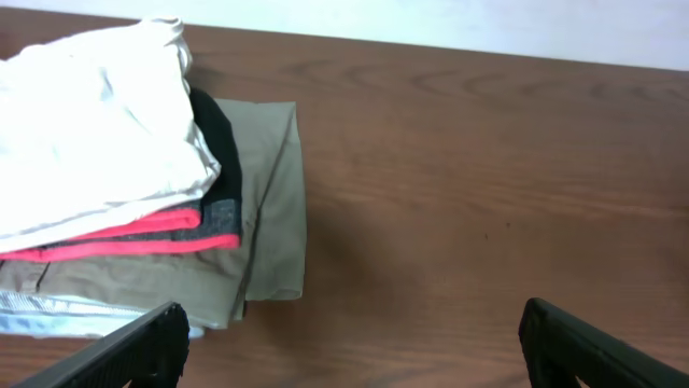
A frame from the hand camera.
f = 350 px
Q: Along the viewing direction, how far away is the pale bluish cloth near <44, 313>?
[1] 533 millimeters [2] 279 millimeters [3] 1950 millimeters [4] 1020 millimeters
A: 2
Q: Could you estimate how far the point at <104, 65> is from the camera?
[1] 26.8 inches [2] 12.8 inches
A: 2
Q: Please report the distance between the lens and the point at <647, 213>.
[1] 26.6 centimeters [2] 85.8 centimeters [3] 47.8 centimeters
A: 3
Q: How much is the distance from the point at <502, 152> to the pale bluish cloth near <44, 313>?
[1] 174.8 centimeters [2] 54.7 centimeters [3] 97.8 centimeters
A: 2
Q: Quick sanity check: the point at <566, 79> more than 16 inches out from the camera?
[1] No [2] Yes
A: 2
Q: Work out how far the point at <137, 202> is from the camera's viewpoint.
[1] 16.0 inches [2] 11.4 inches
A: 2
